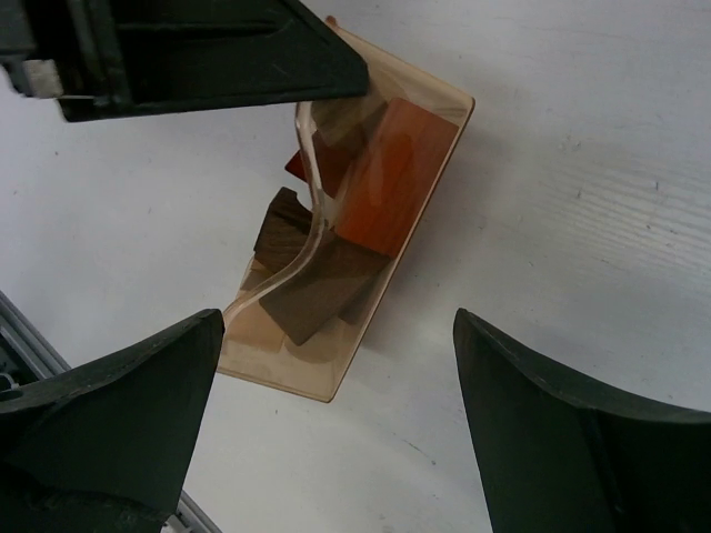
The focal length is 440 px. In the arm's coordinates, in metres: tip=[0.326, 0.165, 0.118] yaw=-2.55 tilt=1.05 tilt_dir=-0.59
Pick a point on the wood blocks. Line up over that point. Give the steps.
Wood blocks: at (394, 178)
Going straight down, the gripper lands at: (449, 311)
Gap right in the image ≈ 0.007 m (measured in the arm's xy plane; from this camera angle, the point appears left of the landing spot)
Gap up in the image ≈ 0.055 m
Image right, in the arm's axes = (cos(yaw), sin(yaw)) = (cos(-2.55), sin(-2.55)) = (-0.830, -0.558)
Image up, in the arm's axes = (-sin(yaw), cos(yaw)) = (0.558, -0.830)
Move = gap right × image right + gap up × image up = 0.007 × (-0.830, -0.558) + 0.055 × (0.558, -0.830) = (0.025, -0.050) m
Target = tip + move = (0.326, 0.165) + (0.025, -0.050) = (0.351, 0.115) m
Length of the move = √(0.025² + (-0.050)²) = 0.056 m
Already lined up (within 0.02 m)? 0.056 ≥ 0.02, so no
